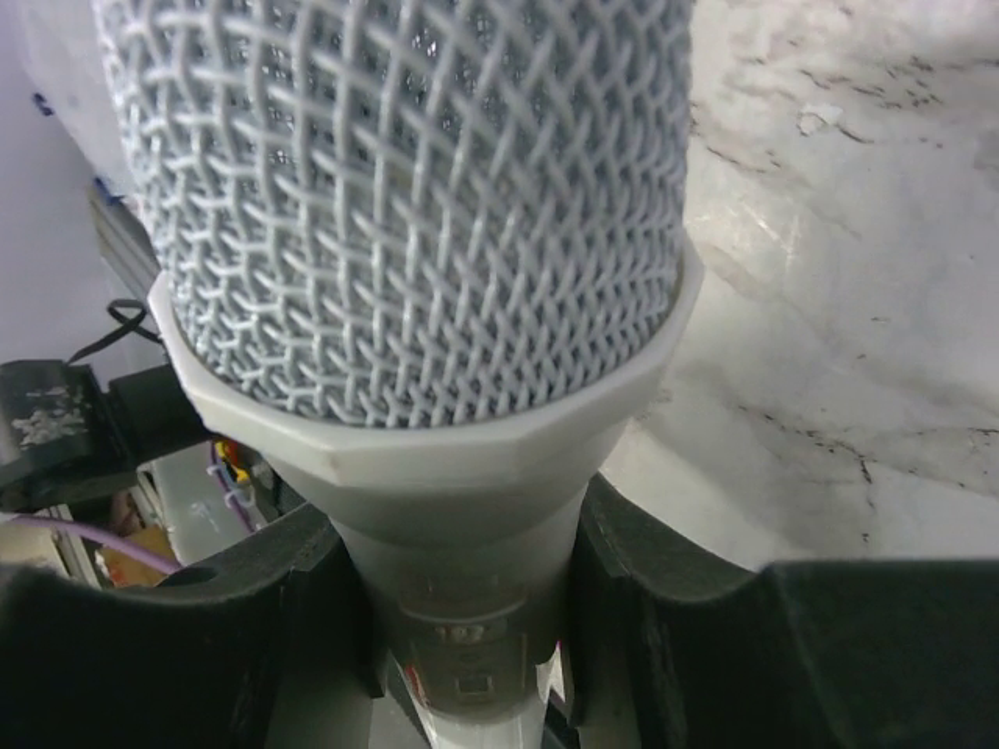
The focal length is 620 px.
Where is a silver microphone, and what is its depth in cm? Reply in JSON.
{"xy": [425, 295], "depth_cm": 5.3}
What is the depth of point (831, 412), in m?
0.12
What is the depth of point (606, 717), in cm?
6.7
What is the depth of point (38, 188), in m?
0.56
